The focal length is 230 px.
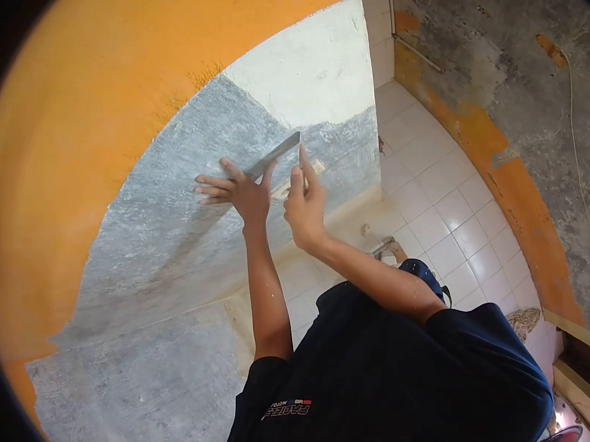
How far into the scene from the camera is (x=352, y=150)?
0.605 meters

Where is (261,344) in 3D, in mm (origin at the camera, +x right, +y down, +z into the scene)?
(-67, 225, 370)

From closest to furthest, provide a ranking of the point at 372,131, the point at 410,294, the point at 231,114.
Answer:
the point at 231,114, the point at 410,294, the point at 372,131

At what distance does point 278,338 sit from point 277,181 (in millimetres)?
355

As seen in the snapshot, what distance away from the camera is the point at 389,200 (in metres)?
1.852

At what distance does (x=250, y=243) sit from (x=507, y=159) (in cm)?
169.5

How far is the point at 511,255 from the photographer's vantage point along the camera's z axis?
130.1 centimetres

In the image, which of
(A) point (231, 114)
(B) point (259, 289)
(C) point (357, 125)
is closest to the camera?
(A) point (231, 114)

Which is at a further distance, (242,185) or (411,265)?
(411,265)

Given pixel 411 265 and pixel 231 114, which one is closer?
pixel 231 114

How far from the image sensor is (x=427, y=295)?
32.2cm

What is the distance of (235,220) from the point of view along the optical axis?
629 mm

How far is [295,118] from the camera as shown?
365mm

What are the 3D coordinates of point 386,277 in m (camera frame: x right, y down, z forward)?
(0.143, 0.089, 0.330)

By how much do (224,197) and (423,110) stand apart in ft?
6.686

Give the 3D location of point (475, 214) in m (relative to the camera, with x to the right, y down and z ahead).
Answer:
(1.564, -0.072, 1.526)

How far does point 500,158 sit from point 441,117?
2.195ft

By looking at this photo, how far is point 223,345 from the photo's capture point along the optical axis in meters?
1.654

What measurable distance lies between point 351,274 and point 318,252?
6.5 cm

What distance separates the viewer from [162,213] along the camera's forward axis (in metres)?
0.390

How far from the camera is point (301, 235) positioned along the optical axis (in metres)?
0.349

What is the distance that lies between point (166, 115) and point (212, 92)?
0.061 meters
